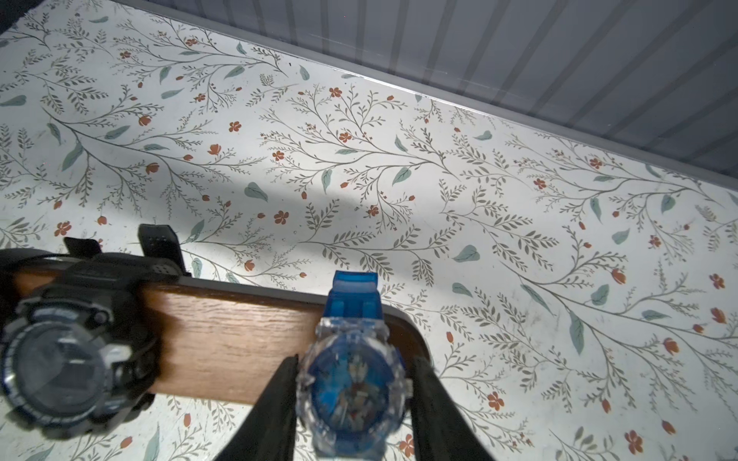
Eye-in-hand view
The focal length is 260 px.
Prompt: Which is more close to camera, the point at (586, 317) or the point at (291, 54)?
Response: point at (586, 317)

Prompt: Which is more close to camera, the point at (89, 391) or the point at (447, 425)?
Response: point at (447, 425)

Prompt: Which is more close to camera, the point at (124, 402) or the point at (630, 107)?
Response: point at (124, 402)

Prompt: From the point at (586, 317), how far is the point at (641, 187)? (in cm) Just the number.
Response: 20.4

